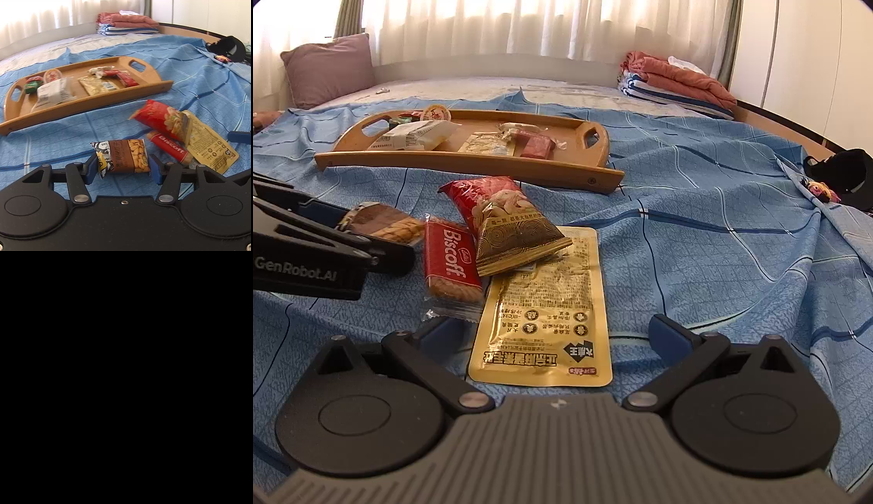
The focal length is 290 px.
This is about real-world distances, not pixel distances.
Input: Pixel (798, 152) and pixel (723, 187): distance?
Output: 580 millimetres.
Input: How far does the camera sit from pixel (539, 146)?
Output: 313 millimetres.
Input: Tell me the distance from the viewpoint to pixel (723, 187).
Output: 283 millimetres.
